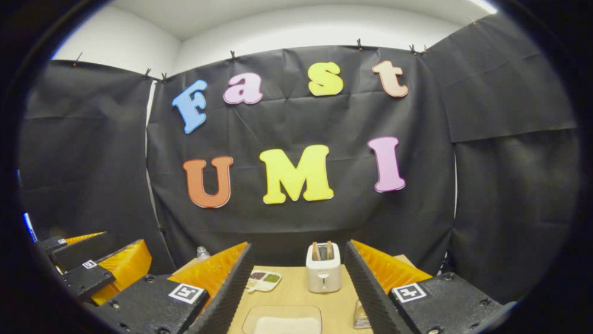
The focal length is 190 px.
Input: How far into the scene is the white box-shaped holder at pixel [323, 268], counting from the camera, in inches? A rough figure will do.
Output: 22 in
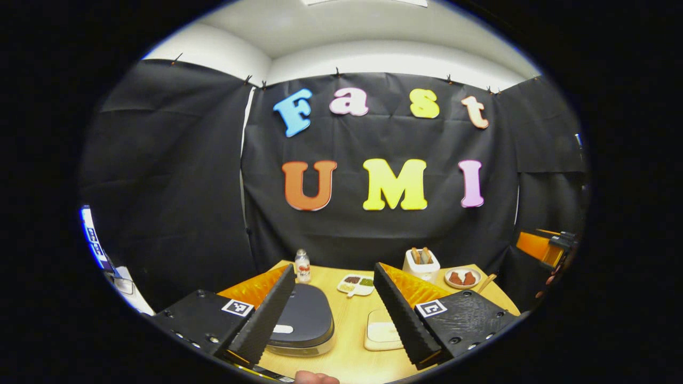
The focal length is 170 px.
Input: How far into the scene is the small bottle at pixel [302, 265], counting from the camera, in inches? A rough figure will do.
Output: 24 in
